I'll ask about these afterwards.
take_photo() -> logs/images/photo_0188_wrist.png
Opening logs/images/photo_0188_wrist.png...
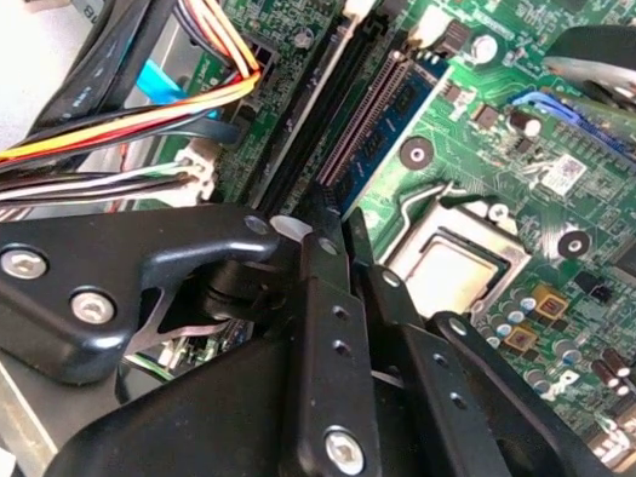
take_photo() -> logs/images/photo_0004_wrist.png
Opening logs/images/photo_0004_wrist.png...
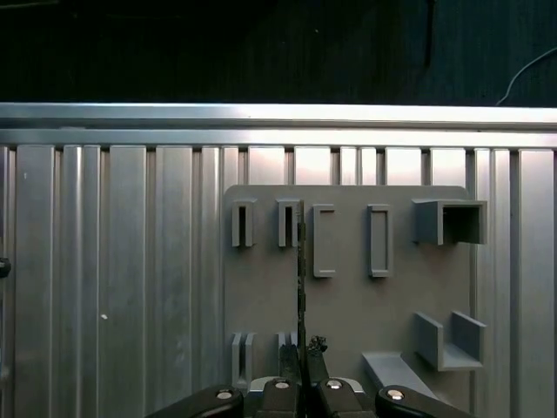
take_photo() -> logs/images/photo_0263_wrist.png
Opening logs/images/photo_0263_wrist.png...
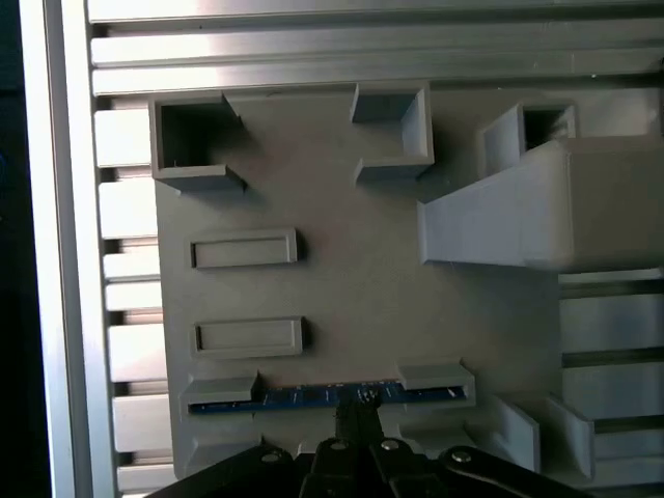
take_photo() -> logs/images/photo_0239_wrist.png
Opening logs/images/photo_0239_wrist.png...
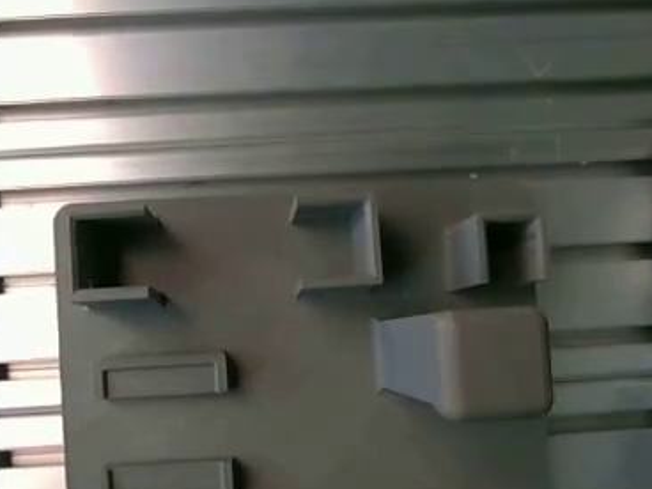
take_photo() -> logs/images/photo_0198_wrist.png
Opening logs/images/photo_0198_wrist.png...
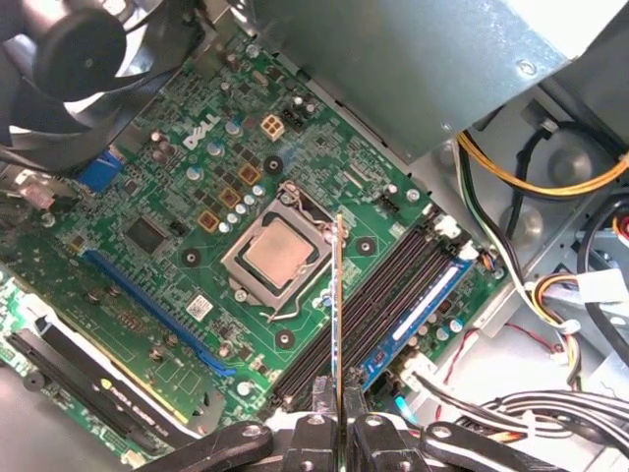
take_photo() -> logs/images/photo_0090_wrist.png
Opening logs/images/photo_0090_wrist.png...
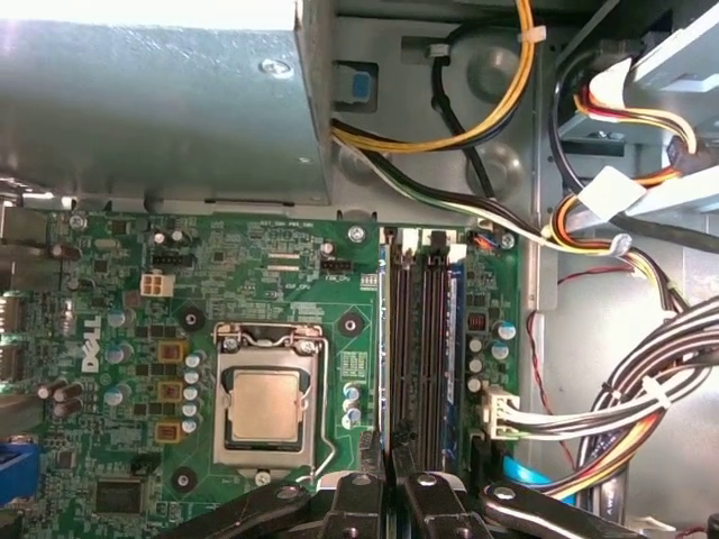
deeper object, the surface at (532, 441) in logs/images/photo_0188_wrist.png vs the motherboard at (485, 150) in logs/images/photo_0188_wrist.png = motherboard at (485, 150) in logs/images/photo_0188_wrist.png
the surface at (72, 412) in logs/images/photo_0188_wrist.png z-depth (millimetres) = 66
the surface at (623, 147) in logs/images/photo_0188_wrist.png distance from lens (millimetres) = 161
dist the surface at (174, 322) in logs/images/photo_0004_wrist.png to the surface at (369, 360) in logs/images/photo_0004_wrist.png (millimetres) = 165
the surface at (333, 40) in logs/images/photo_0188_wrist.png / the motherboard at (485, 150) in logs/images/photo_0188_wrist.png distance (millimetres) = 67
